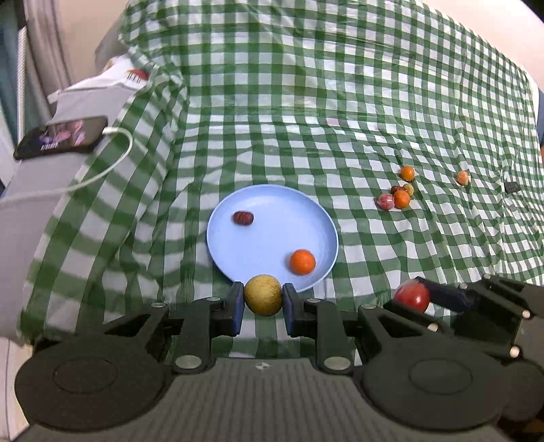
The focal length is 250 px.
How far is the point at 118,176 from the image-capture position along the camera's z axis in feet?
1.017

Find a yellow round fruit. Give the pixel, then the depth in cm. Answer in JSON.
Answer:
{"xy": [264, 295], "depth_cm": 13.1}

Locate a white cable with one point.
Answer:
[119, 162]

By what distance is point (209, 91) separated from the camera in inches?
22.59

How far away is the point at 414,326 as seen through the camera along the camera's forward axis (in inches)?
2.90

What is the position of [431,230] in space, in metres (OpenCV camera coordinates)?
(0.337, 0.007, 0.430)

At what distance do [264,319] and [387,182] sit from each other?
396mm

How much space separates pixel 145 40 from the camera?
460mm

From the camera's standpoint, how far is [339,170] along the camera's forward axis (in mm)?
510

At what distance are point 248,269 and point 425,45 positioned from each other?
831 millimetres

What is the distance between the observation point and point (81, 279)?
19.7cm

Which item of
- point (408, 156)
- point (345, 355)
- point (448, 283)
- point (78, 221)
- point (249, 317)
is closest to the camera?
point (345, 355)

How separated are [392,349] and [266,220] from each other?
35.4cm

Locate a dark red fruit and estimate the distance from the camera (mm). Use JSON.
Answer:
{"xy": [243, 218], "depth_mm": 392}

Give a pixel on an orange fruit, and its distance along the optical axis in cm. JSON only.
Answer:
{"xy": [302, 261], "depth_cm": 34.7}

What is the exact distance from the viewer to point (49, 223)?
0.200 meters

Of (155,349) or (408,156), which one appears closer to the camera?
(155,349)

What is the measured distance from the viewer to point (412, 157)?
563 mm

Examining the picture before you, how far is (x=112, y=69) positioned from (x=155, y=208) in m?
0.346

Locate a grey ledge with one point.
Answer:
(41, 190)

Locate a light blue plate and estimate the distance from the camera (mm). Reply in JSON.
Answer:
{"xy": [272, 218], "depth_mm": 415}

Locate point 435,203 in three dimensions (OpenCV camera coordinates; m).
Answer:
(0.390, -0.052, 0.481)

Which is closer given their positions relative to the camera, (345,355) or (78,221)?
(345,355)
